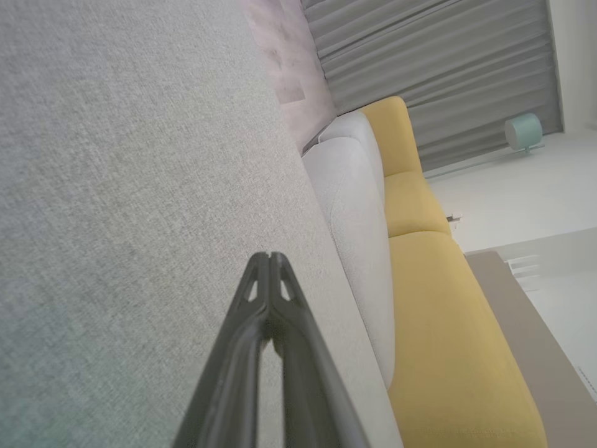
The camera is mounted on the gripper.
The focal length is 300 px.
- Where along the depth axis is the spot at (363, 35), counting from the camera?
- about 316.8 cm
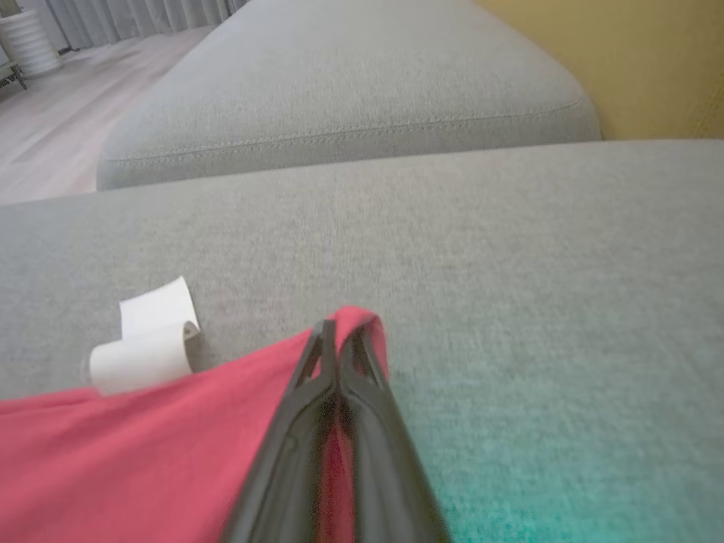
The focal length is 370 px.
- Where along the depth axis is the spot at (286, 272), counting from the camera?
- about 14.4 cm
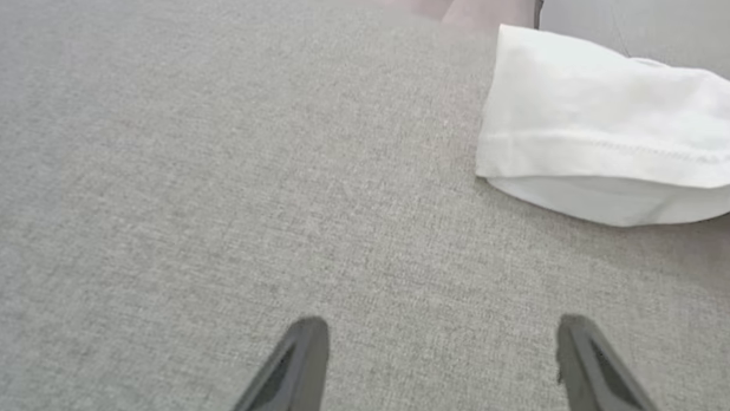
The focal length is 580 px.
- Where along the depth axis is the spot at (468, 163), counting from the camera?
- about 24.5 cm
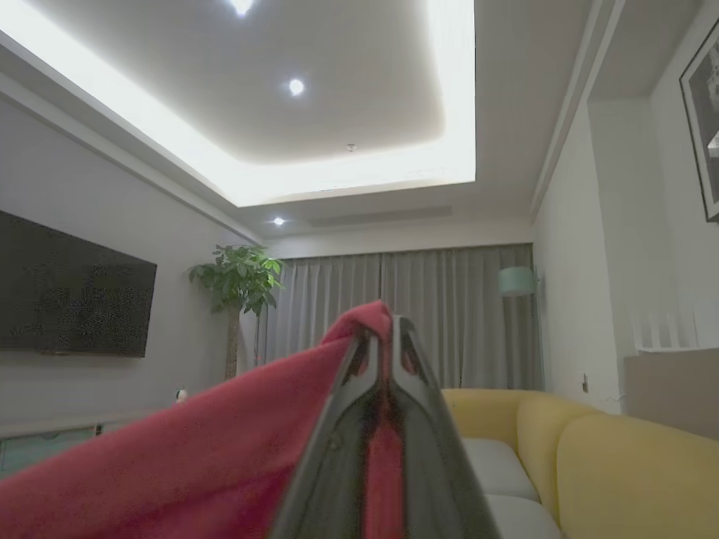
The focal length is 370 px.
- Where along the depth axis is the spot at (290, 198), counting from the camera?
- about 355.6 cm
